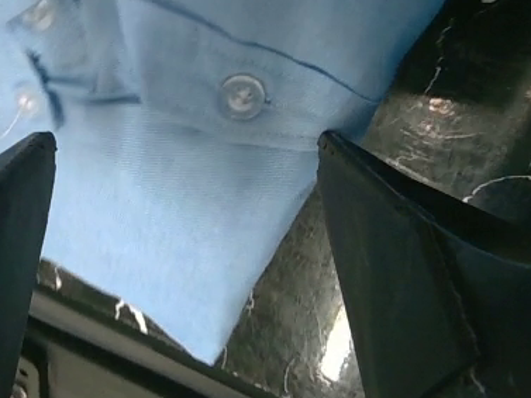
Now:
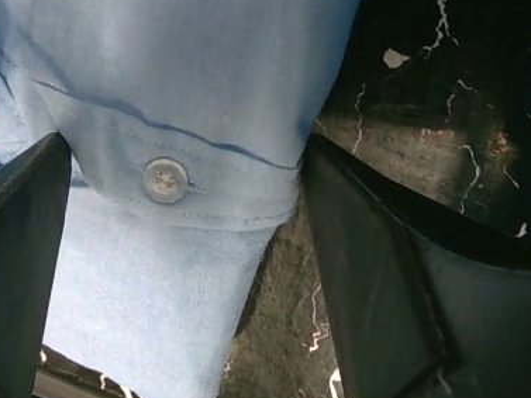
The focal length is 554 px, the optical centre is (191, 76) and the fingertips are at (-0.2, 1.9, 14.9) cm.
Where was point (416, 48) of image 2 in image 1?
out of view
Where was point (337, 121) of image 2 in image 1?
[415, 57]
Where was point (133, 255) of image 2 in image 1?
[185, 176]
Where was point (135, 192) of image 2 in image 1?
[206, 108]
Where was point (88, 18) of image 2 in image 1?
out of view
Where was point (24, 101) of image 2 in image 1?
[92, 11]
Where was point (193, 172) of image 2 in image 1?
[272, 90]
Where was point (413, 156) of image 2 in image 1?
[489, 99]
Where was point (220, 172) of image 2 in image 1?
[300, 92]
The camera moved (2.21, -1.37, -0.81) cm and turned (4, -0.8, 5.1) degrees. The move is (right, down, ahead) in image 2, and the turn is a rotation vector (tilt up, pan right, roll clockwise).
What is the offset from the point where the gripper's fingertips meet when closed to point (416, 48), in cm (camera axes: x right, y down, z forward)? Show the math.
Match in image 1: out of view, so can't triangulate
Depth ≈ 14.5 cm
Right of the camera = (x − centre x) × depth / focal length = (416 − 191) × 14.5 / 554 = 5.9 cm
Down from the camera = (y − centre y) × depth / focal length = (48 − 76) × 14.5 / 554 = -0.7 cm
Offset = (right, down, depth) − fingertips = (5.9, -0.7, 14.5) − (-0.2, 1.9, 14.9) = (6.1, -2.6, -0.4) cm
Between the fingers? no
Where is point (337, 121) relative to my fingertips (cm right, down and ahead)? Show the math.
Match in image 1: (415, 57)
Lens distortion: small
Corrected for the turn = (415, 57) rotated by (-4, 0.8, -5.1) degrees = (423, 75)
Parallax in x = 423 − 337 = 86 px
Pixels from centre = 423 − 191 = 232 px
Depth = (focal length × move right − pixels from centre × move ahead) / parallax = (554 × 2.21 − 232 × (-0.81)) / 86 = (1224.34 − (-187.92)) / 86 = 1412.26 / 86 = 16.4 cm
Right of the camera = (x − centre x) × depth / focal length = (337 − 191) × 16.4 / 554 = 4.3 cm
Down from the camera = (y − centre y) × depth / focal length = (121 − 76) × 16.4 / 554 = 1.3 cm
Offset = (right, down, depth) − fingertips = (4.3, 1.3, 16.4) − (-0.2, 1.9, 14.9) = (4.5, -0.6, 1.5) cm
Between the fingers? maybe
